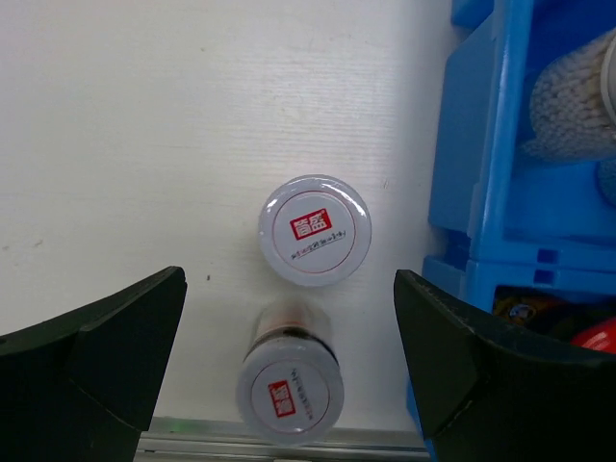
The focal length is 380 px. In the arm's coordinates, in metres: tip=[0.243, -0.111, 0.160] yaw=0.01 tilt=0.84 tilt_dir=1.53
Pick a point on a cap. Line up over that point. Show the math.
Cap: at (315, 226)
Where the gripper would land: (286, 261)
Error right in the picture ~ 0.015 m
Error up in the picture ~ 0.019 m
Picture right, in the arm's axes = (cos(yaw), sin(yaw)) = (cos(0.01), sin(0.01)) = (1.000, 0.010)
Picture up, in the arm's axes = (-sin(yaw), cos(yaw)) = (-0.010, 1.000)
Move = error right * picture right + error up * picture up = 0.015 * (1.000, 0.010) + 0.019 * (-0.010, 1.000) = (0.015, 0.019) m
Goal = tip + move = (0.243, -0.111) + (0.015, 0.019) = (0.258, -0.092) m
Length of the move = sqrt(0.015**2 + 0.019**2) = 0.024 m
Lined up before the move (within 0.02 m)? 0.024 >= 0.02, so no
